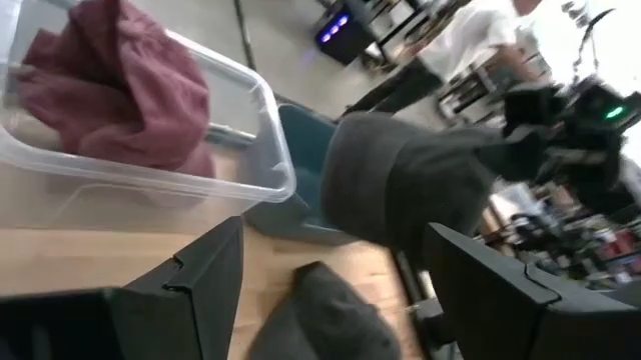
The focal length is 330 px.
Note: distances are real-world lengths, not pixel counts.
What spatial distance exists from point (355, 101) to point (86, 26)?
11.290ft

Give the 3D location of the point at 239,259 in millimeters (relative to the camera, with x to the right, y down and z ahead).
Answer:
(-25, 23, 96)

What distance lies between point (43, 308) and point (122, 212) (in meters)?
0.330

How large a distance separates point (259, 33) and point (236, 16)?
225mm

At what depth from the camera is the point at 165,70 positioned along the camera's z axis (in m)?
0.245

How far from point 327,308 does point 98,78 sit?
0.365 metres

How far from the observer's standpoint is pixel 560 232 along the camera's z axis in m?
1.738

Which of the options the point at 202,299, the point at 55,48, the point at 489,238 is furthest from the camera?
the point at 489,238

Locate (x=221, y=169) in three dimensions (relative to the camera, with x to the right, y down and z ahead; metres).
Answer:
(-0.156, -0.020, 0.502)

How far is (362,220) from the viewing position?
0.391 meters

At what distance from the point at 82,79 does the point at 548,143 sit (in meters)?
0.468

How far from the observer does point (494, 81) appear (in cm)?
466.2

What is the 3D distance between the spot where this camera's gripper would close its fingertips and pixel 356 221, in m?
0.290

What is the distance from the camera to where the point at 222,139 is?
0.487m

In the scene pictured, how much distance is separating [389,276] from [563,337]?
0.690 meters

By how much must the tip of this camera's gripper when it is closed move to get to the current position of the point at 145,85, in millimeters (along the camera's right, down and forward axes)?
(-132, -86, 113)

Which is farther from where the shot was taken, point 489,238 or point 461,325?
point 489,238

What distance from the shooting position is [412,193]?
35.7 cm

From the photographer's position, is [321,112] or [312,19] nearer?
[321,112]

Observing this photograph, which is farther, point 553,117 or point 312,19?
point 312,19

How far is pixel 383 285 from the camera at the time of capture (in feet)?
2.244

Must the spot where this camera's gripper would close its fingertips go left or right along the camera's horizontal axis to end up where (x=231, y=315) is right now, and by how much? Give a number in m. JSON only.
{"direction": "left", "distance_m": 0.036}

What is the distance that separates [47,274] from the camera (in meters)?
0.303

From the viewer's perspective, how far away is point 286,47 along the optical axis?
2.991 m

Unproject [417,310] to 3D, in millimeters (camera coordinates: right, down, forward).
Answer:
(202, 275, 693)

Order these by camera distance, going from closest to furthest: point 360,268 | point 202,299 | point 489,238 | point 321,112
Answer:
1. point 202,299
2. point 360,268
3. point 489,238
4. point 321,112

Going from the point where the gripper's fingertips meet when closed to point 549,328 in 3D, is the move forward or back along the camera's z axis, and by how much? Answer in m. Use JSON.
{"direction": "back", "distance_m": 0.047}
